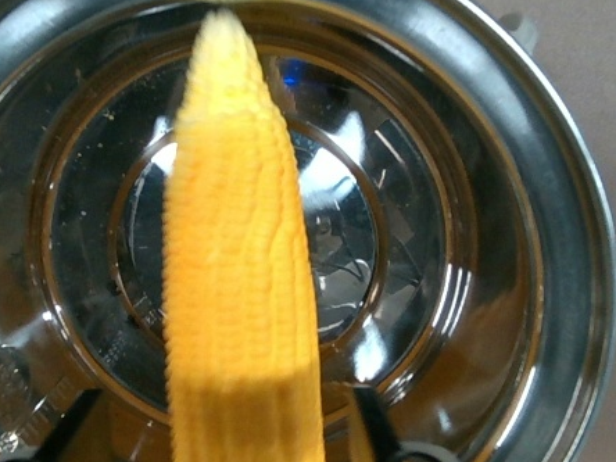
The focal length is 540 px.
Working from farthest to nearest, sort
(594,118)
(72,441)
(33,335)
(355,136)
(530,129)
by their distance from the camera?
(594,118) → (355,136) → (33,335) → (530,129) → (72,441)

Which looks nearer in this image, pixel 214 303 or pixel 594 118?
pixel 214 303

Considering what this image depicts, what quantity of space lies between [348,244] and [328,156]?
0.043 m

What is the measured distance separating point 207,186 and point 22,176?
83 millimetres

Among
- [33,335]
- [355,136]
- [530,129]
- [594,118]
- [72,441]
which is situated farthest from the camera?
[594,118]

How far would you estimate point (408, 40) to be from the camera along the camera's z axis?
15.3cm

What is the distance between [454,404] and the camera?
21.7 centimetres

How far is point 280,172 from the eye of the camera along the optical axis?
0.561 feet

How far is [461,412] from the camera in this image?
210 millimetres

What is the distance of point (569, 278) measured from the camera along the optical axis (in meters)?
0.170

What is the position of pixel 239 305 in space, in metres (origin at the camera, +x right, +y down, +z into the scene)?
(-0.022, 0.024, 0.169)

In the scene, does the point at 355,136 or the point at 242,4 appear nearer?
the point at 242,4

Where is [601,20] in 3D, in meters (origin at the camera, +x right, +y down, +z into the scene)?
(0.144, -0.104, 0.270)

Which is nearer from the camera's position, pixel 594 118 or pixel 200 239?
pixel 200 239

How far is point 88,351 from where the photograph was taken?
0.235 meters

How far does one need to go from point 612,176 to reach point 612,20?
0.257 feet

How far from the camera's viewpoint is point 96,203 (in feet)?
0.746

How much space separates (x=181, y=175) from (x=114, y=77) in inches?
2.18

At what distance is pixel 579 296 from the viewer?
170 millimetres

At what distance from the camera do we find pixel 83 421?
0.132 m

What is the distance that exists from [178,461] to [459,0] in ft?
0.542

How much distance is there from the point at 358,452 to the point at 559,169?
9.7 cm

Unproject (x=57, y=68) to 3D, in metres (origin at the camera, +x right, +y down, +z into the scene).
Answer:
(-0.083, -0.054, 0.169)
